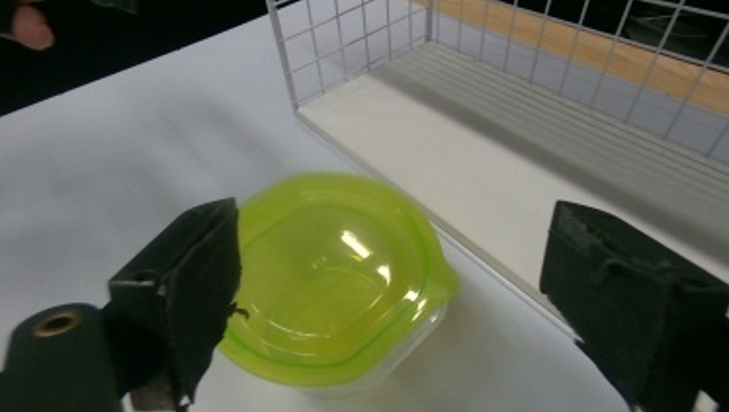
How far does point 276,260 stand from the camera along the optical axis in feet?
0.617

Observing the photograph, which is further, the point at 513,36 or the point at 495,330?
the point at 513,36

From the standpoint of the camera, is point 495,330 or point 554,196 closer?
point 495,330

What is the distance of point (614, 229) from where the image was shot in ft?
0.273

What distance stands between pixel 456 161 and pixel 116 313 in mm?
250

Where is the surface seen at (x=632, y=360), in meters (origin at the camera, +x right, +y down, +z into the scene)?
(0.045, 0.026, 0.072)

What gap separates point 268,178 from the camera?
310 millimetres

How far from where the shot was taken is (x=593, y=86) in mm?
339

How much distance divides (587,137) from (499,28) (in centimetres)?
20.7

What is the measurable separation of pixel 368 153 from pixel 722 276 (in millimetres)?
206

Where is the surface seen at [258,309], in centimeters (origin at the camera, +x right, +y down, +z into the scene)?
(-4.3, 4.3, 17.3)

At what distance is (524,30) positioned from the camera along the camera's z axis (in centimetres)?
44.3

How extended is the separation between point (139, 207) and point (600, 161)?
0.315 m

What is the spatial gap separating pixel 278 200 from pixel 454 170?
0.127m

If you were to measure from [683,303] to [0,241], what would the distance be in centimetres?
37.5

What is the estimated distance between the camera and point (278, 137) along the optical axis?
344 millimetres

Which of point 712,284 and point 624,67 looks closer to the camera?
point 712,284

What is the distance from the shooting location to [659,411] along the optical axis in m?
0.069

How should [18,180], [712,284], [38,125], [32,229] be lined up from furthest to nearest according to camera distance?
[38,125], [18,180], [32,229], [712,284]

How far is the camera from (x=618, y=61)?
408 mm

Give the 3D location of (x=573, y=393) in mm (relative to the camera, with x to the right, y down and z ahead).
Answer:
(95, 86, 196)

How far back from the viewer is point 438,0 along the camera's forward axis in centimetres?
49.2

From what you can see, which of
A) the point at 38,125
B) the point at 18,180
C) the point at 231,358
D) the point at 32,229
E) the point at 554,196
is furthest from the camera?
the point at 38,125
